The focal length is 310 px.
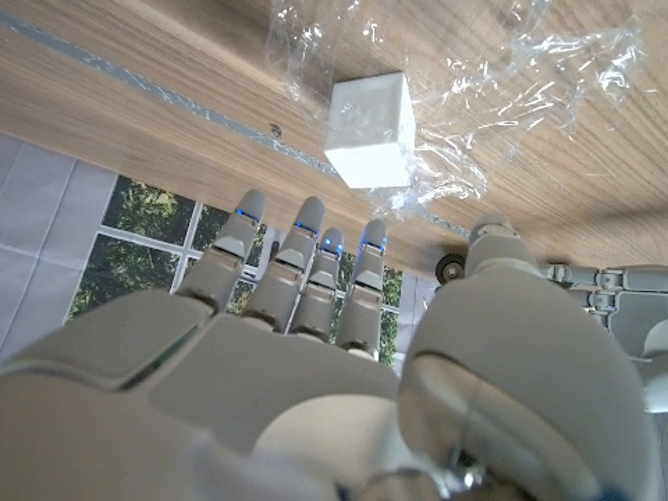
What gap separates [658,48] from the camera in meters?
0.164

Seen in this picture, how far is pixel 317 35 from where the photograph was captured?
203mm

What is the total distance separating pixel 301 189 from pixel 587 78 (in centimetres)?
30.9

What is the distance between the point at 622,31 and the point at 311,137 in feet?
0.747

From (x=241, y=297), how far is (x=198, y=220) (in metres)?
0.138

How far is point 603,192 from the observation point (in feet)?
0.963

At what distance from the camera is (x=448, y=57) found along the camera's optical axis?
19.7 centimetres

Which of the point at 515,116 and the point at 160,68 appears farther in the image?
the point at 160,68

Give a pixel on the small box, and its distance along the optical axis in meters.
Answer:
(369, 128), 0.210 meters

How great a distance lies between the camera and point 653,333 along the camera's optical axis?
289 millimetres

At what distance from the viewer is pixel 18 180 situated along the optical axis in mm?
441

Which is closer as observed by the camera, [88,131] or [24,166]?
[88,131]

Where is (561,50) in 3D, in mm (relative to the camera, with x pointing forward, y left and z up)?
(177, -134, 109)

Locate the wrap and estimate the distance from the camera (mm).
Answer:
[501, 84], 206 mm

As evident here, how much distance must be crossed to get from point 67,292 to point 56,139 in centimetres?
18.5

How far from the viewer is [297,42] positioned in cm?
21.1

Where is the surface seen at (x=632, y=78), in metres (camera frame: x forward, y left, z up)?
(0.183, -0.184, 0.098)

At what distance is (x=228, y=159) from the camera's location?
1.244 feet

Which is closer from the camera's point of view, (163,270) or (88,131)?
(88,131)
